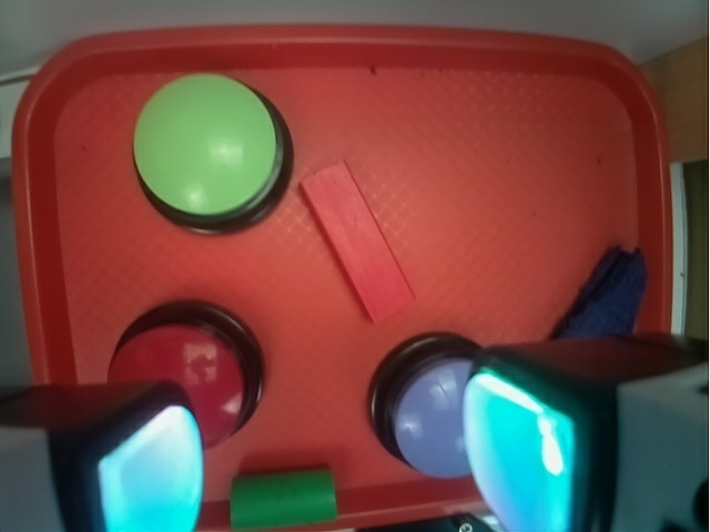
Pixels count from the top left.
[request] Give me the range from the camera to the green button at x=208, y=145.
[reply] 17.2 cm
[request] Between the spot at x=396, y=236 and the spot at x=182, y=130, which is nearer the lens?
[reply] the spot at x=182, y=130
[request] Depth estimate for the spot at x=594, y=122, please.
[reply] 23.0 cm
